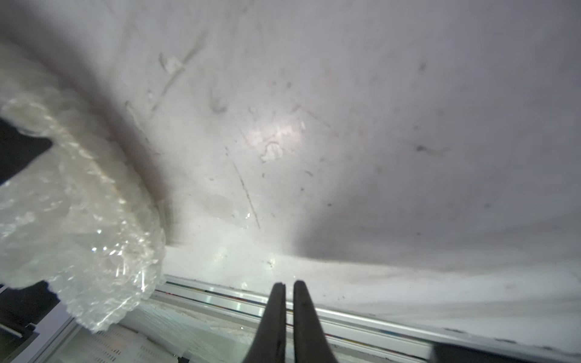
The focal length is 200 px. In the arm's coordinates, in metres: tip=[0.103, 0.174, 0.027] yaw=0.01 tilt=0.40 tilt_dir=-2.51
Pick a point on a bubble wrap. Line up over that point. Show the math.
Bubble wrap: at (83, 237)
Spot straight below the gripper: (300, 255)
Offset right in the picture ≈ -0.106 m
Offset up in the picture ≈ 0.012 m
Picture right, in the arm's axes = (cos(yaw), sin(yaw)) = (cos(0.01), sin(0.01)) = (1.000, 0.010)
Picture up, in the arm's axes = (-sin(yaw), cos(yaw)) = (-0.010, 1.000)
Move = offset right * picture right + offset up * picture up = -0.106 * (1.000, 0.010) + 0.012 * (-0.010, 1.000) = (-0.106, 0.011) m
Target = tip + move = (0.103, 0.174) + (-0.106, 0.011) = (-0.003, 0.185) m
Distance to move = sqrt((-0.106)^2 + 0.011^2) = 0.107 m
Already lined up (within 0.02 m)? 0.107 >= 0.02, so no
